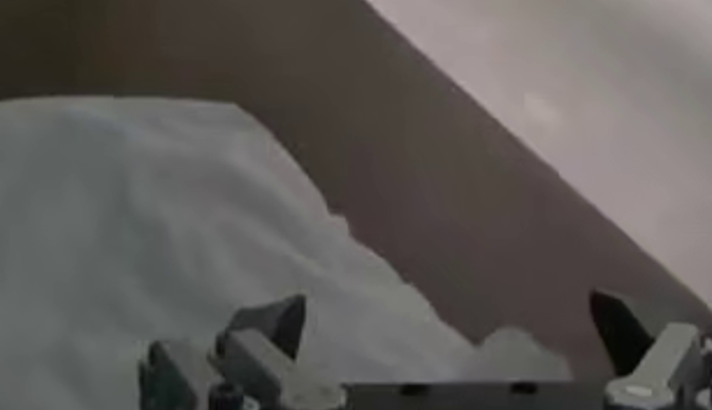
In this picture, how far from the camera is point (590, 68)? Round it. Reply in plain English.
Approximately 81 cm.
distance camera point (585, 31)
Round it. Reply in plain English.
81 cm from the camera.
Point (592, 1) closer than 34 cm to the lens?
No
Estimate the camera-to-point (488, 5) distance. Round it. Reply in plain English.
88 cm from the camera.
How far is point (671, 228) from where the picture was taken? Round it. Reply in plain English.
I'd say 78 cm.
